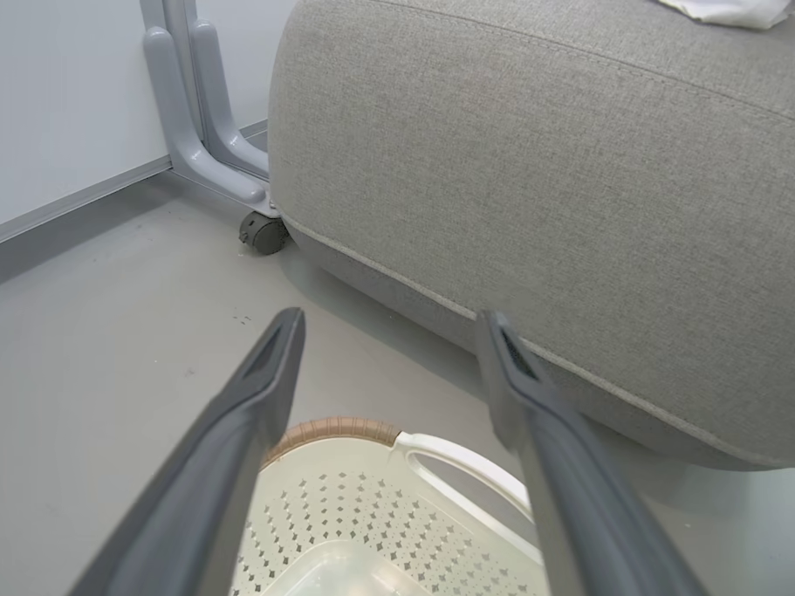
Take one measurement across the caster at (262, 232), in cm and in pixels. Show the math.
True span ≈ 6.0 cm
Endpoints: (243, 219), (283, 246)
Apparent span = √((283 - 243)² + (246 - 219)²) = 48 px
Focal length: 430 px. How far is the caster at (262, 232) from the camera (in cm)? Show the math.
Distance = focal length · true span / apparent span = 430 · 6.0 / 48 = 53.8 cm
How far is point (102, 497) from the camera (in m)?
0.327
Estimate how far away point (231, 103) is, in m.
0.626
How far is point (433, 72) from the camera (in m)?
0.295
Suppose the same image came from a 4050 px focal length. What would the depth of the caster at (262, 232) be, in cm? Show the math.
Distance = focal length · true span / apparent span = 4050 · 6.0 / 48 = 506.2 cm
